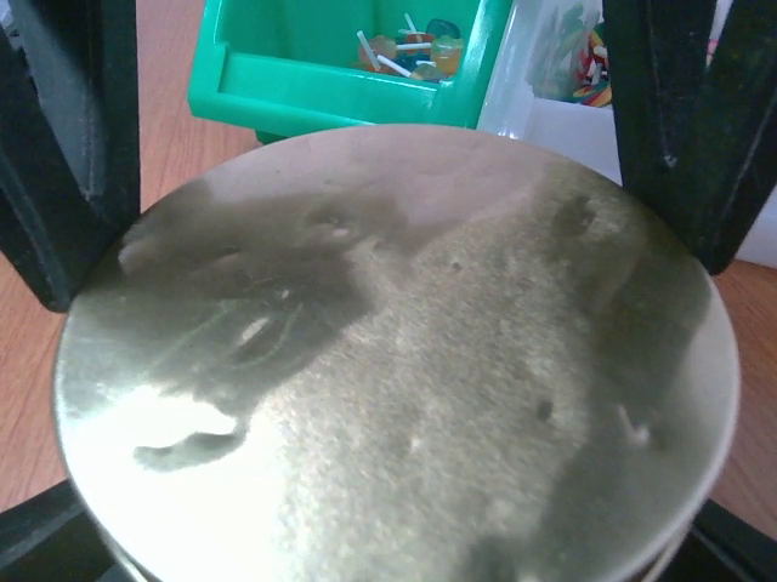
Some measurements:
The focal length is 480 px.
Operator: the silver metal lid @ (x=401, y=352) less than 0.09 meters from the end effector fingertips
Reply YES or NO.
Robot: YES.
